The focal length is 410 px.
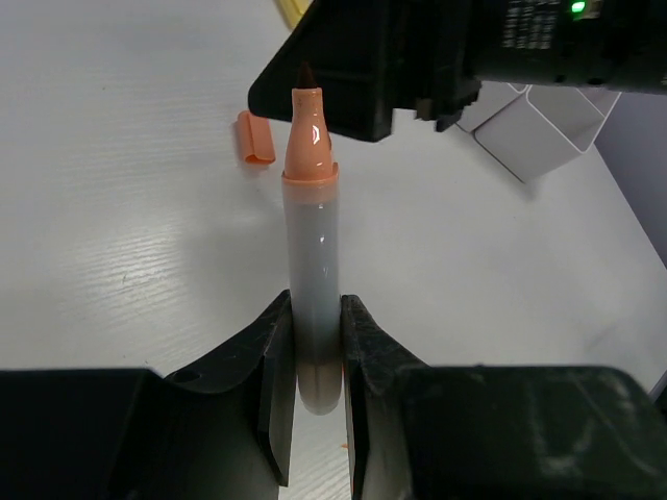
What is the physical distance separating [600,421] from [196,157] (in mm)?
281

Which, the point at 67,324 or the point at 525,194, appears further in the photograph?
the point at 525,194

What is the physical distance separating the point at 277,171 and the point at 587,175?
0.47 metres

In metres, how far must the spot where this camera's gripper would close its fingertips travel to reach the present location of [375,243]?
0.18

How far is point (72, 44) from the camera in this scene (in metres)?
0.26

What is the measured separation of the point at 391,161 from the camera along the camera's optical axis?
371mm

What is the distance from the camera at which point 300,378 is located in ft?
0.32

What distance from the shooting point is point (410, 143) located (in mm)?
393

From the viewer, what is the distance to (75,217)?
0.23 metres

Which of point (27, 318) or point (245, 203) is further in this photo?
point (245, 203)

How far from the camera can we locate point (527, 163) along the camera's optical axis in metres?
0.45

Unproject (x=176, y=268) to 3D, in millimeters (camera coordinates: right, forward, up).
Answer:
(-95, 243, -7)

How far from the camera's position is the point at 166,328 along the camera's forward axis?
8.98 inches

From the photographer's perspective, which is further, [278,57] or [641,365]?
[641,365]

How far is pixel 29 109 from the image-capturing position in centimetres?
23.3

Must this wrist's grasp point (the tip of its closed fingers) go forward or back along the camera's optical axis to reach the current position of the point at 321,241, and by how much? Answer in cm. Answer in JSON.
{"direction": "back", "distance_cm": 4.4}

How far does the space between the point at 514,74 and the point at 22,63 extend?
0.896ft

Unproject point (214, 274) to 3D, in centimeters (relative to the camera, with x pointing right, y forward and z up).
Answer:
(-7.6, 25.3, -1.1)

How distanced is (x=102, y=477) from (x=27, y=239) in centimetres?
23.2

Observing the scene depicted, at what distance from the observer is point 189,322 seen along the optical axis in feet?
0.77

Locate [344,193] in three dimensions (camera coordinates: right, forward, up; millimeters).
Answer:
(6, 329, 51)

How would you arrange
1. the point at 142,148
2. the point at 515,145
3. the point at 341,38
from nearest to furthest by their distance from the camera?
the point at 341,38, the point at 142,148, the point at 515,145

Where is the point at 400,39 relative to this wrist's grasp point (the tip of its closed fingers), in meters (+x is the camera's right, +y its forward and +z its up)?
(0.031, 0.012, 0.102)

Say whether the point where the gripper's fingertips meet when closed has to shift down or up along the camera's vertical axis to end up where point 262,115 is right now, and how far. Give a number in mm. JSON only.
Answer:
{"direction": "up", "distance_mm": 84}

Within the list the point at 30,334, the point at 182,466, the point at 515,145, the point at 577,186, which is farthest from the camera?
the point at 577,186

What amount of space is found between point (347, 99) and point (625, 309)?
1.590 ft

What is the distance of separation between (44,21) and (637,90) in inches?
12.92
